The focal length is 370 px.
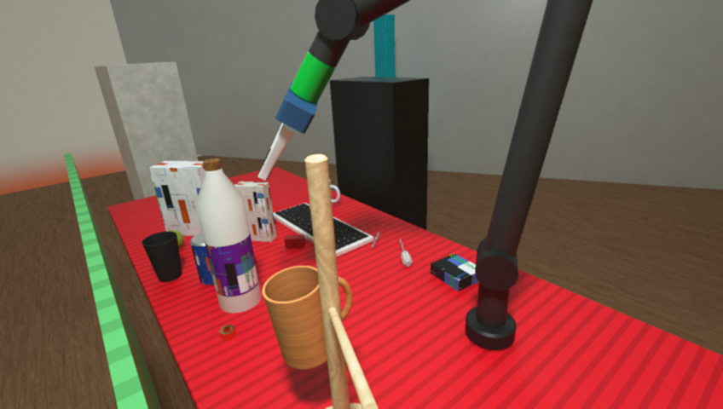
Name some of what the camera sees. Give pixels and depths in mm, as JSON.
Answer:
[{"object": "block", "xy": [294, 241], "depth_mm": 999}, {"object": "box", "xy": [178, 193], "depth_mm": 1062}, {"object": "bottle", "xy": [228, 240], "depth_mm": 704}]

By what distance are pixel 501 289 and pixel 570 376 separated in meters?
0.168

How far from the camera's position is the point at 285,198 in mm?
1359

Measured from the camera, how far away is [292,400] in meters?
0.564

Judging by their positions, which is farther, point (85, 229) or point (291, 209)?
point (291, 209)

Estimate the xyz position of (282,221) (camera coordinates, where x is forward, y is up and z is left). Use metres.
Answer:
(1.148, -0.051, 0.243)

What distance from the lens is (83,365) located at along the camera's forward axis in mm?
1622

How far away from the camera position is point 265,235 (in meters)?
1.043

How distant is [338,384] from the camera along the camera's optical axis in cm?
41.3

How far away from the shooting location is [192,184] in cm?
104.1

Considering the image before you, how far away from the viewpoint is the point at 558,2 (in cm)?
44.0

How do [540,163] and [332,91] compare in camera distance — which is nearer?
[540,163]

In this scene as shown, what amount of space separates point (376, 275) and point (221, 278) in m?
0.338

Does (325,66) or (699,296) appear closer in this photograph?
(325,66)

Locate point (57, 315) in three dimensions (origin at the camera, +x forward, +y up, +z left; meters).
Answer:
(1.961, -0.587, 1.603)

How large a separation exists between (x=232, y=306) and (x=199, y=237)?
0.636 feet

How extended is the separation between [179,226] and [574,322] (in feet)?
3.399

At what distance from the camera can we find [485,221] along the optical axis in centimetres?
274.8
